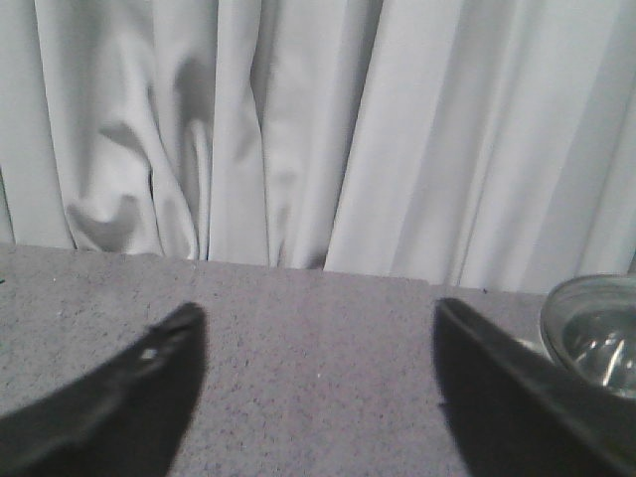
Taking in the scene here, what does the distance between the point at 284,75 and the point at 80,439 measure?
53.9 cm

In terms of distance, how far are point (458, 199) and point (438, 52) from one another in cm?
18.6

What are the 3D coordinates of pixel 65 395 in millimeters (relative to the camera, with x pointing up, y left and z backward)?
(-26, 37, -73)

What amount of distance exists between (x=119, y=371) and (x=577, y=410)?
0.227ft

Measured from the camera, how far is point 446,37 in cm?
51.8

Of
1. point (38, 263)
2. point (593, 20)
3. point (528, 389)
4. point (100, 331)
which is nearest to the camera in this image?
point (528, 389)

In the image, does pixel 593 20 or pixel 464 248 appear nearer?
pixel 593 20

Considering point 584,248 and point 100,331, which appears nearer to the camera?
point 100,331

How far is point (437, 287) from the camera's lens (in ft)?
2.107

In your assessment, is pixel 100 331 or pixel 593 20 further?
pixel 593 20

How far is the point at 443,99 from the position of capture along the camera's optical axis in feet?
1.817

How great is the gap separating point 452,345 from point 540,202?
0.562m

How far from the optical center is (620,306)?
38.0 centimetres

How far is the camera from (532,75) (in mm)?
561

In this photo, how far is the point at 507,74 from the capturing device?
57.9cm

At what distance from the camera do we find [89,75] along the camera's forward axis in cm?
56.6

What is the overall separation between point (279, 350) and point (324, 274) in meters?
0.171

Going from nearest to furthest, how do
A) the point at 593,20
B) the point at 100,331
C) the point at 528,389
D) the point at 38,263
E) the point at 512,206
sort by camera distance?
1. the point at 528,389
2. the point at 100,331
3. the point at 593,20
4. the point at 38,263
5. the point at 512,206

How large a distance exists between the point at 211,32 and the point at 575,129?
1.384 ft

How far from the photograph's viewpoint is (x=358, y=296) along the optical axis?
59.2 cm

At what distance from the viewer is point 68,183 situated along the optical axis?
1.836 feet

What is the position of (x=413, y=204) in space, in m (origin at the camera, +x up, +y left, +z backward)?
(0.018, -0.117, -0.604)

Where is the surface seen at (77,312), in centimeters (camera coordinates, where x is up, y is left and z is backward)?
(-9.4, 24.1, -49.2)
